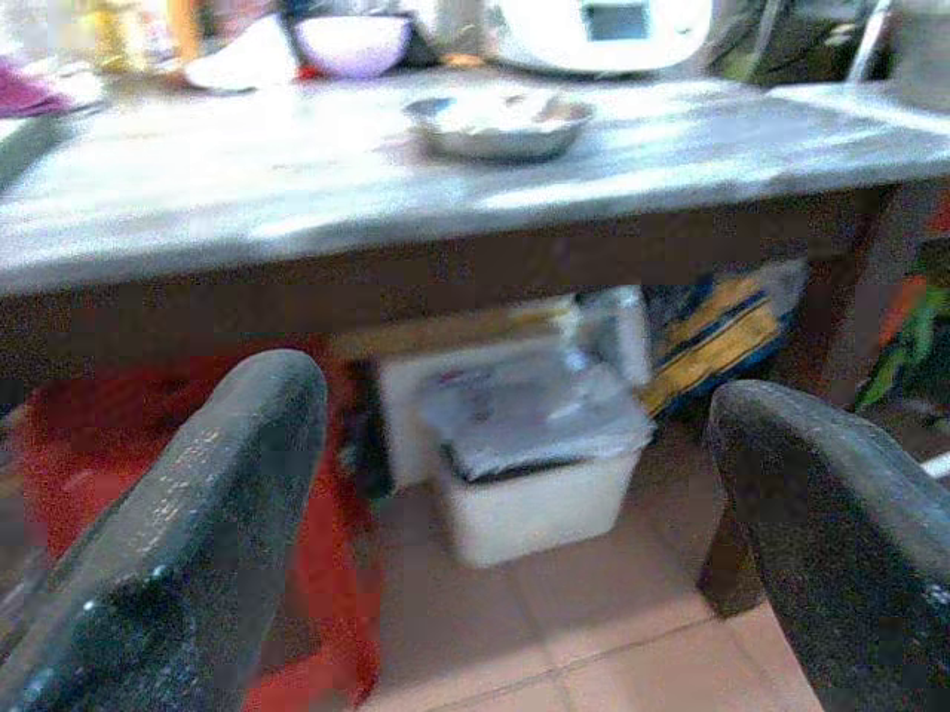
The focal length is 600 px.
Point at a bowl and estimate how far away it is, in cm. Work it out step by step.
Location: (351, 48)
Edge pixels: (302, 47), (405, 47)
Size in pixels = 405 − 302 = 103 px
Physical size ≈ 13.6 cm
Distance = focal length × physical size ÷ size in pixels = 600 × 13.6 ÷ 103 = 79.2 cm
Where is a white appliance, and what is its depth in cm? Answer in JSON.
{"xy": [549, 36], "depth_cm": 75.2}
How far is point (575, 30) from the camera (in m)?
0.76
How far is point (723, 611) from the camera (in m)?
0.92
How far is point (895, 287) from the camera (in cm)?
59.0
